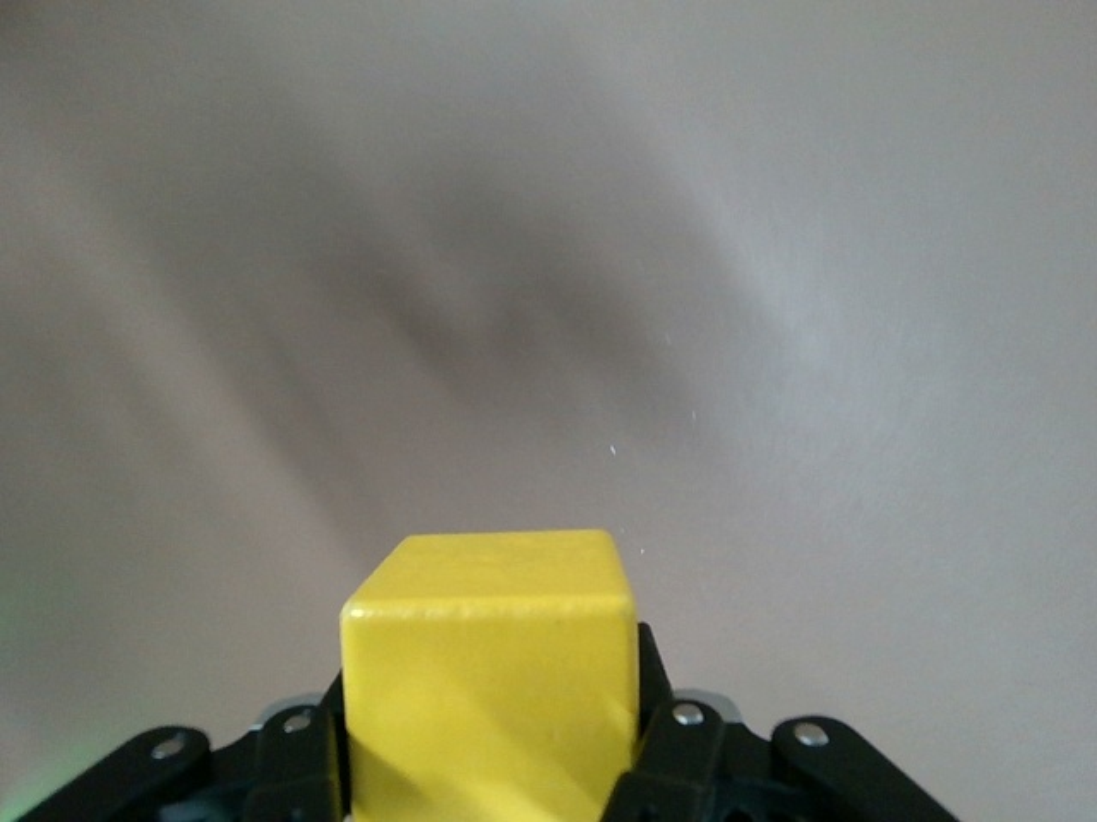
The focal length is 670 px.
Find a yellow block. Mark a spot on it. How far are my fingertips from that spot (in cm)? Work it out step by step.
Where the fingertips would meet: at (509, 655), depth: about 16.4 cm
Yellow block: at (492, 689), depth: about 11.0 cm
Forward = object depth - fingertip depth = 11.0 - 16.4 = -5.4 cm
Right of the fingertips: about 0.1 cm
Down from the fingertips: about -1.4 cm
Distance = sqrt(forward^2 + right^2 + down^2) = sqrt((-5.4)^2 + 0.1^2 + (-1.4)^2) = 5.6 cm
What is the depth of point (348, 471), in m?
0.393
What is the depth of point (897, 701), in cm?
35.2
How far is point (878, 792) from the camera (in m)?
0.093
